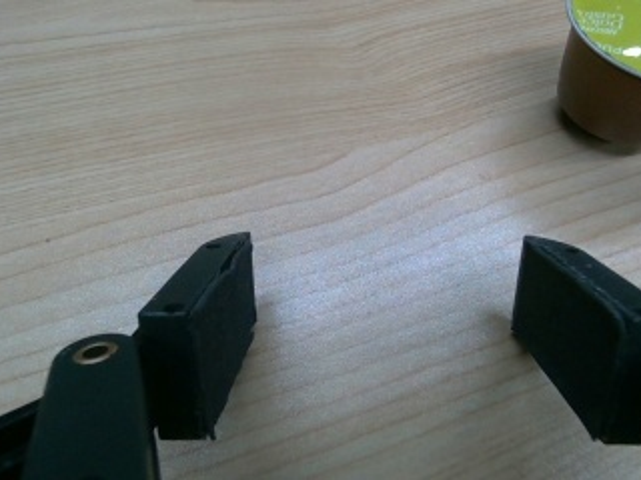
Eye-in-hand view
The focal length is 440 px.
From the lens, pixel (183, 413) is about 67 millimetres away.
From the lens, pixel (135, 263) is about 119 millimetres away.
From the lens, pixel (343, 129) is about 140 millimetres away.
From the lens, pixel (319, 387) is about 101 millimetres away.
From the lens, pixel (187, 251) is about 120 millimetres away.
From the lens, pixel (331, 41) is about 161 millimetres away.
